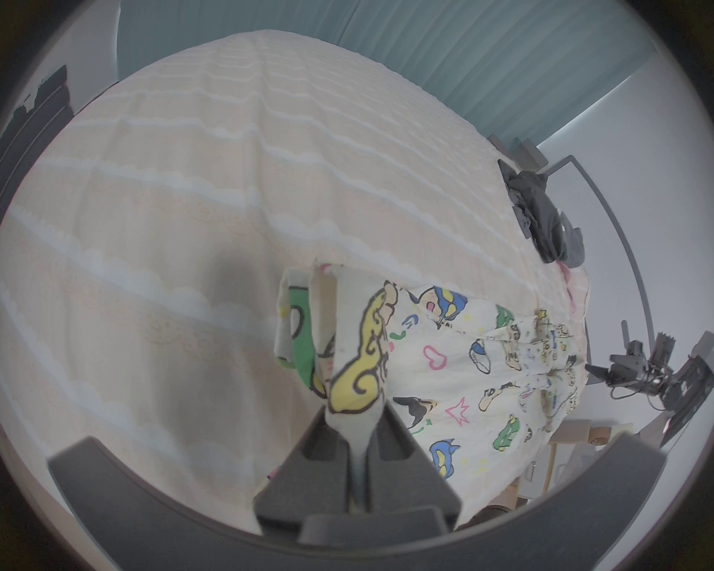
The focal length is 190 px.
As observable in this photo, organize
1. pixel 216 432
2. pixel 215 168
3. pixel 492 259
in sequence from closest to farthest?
1. pixel 216 432
2. pixel 215 168
3. pixel 492 259

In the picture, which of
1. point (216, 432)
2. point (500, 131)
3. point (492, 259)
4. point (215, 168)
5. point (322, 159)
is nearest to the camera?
point (216, 432)

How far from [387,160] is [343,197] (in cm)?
11.1

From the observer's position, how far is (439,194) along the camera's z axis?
0.243m

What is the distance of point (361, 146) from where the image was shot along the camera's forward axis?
0.667ft

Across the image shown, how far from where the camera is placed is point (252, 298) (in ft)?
0.340

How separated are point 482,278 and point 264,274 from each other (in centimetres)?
24.6

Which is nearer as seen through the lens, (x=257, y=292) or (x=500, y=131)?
(x=257, y=292)

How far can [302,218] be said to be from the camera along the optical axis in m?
0.136

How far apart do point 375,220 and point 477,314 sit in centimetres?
13.5

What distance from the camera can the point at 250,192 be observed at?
0.122 m

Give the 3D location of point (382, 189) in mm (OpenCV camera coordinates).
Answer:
(27, -101, 188)

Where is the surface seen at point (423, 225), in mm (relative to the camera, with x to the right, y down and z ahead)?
(74, -66, 199)

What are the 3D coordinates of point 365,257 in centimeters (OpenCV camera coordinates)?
(0.7, -2.2, 15.0)

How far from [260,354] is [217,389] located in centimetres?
3.1

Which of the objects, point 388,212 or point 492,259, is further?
point 492,259

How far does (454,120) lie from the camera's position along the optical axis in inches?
23.76

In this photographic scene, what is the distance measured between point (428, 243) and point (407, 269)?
1.95 inches

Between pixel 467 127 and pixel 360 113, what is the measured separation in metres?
0.863

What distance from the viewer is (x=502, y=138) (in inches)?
44.63

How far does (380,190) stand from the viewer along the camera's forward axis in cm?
18.6

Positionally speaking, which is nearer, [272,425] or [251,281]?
[272,425]

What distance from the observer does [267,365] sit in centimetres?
9.6
